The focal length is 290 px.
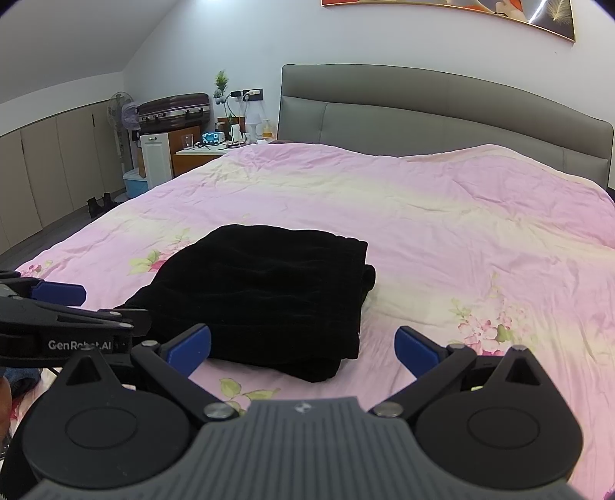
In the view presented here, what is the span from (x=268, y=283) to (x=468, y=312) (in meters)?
0.320

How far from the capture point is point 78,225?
2.226 m

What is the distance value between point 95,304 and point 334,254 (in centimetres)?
42.6

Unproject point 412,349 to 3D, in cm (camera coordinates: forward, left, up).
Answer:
(10.7, -4.4, -3.8)

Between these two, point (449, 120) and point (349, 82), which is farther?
point (349, 82)

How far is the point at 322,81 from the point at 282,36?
0.516m

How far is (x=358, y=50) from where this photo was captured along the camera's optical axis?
129.6 centimetres

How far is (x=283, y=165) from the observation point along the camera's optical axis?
104.2 centimetres

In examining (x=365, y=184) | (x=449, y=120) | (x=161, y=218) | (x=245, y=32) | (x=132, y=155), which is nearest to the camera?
(x=161, y=218)

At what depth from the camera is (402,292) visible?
0.456m

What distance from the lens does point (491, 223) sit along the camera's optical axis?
2.211ft

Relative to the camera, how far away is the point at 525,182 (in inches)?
31.13

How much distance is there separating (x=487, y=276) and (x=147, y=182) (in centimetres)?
250.5

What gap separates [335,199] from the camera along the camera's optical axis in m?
0.797

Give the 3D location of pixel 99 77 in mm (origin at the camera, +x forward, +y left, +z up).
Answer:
(2017, 2225, 1949)

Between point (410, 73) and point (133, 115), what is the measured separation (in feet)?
7.570

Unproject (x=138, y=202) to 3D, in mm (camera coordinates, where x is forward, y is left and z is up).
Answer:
(802, 540, 180)

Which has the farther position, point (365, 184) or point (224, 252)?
point (365, 184)

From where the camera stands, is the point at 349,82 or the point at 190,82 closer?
the point at 349,82

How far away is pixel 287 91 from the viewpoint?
1522 millimetres

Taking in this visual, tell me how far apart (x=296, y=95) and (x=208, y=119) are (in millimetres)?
886

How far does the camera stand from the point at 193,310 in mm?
346

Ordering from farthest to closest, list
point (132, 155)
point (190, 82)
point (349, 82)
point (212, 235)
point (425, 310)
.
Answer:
point (132, 155), point (190, 82), point (349, 82), point (212, 235), point (425, 310)
